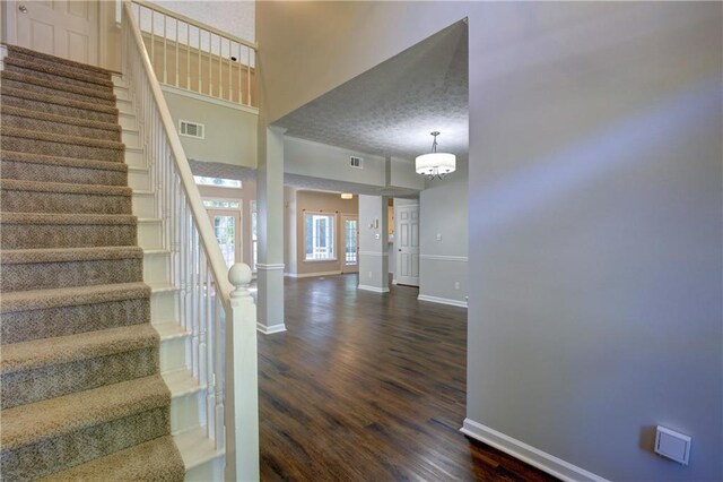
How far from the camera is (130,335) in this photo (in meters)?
1.58

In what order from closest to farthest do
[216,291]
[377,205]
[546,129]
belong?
[216,291] < [546,129] < [377,205]

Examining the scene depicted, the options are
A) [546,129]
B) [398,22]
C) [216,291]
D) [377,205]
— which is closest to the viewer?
[216,291]

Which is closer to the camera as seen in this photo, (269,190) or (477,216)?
(477,216)

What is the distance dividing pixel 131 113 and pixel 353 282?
687cm

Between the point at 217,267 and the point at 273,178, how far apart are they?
3.20 meters

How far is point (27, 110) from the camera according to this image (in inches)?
96.5

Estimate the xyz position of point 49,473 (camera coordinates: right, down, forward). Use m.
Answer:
(-1.12, 0.84, 1.20)

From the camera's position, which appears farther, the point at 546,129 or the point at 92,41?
the point at 92,41

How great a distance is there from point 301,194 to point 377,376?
826 centimetres

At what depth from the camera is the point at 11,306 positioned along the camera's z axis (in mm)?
1439

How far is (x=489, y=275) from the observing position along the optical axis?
2.04 metres

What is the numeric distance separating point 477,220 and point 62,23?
213 inches

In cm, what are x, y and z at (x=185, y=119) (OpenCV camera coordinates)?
(-198, -137, 377)

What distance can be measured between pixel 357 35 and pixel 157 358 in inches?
111

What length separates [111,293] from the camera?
1.67 meters

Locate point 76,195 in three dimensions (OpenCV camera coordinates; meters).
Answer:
(-1.79, -0.29, 2.10)

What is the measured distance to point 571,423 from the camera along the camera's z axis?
5.57 feet

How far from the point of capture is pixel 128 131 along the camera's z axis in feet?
8.96

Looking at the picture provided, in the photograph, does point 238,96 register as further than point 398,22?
Yes

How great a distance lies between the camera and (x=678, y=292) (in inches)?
54.7

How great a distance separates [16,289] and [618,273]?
288cm

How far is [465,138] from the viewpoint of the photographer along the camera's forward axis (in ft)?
15.6
